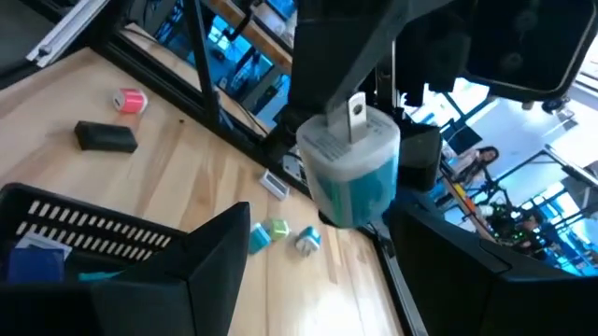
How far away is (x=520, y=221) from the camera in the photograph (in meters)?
3.355

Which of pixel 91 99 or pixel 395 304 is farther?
pixel 395 304

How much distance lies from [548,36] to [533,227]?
13.501ft

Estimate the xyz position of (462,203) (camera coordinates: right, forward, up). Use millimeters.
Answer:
(1827, 3356, -425)

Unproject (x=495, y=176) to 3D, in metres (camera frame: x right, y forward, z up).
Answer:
(2.350, 3.594, -0.135)

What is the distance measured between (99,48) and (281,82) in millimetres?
1217

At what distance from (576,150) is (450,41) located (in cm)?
451.0

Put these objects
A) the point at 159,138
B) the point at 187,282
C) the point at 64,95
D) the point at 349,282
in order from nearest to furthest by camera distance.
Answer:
1. the point at 187,282
2. the point at 64,95
3. the point at 159,138
4. the point at 349,282

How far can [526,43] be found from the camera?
131 millimetres

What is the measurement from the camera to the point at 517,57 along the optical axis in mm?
136

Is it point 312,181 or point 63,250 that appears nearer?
point 312,181

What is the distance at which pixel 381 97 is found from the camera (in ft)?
0.522

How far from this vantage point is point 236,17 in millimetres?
1354

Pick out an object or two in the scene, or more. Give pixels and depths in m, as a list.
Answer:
- black block [106, 136]: 0.364 m

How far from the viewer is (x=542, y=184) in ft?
11.195

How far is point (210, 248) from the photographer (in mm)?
71

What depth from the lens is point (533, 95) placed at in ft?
0.457
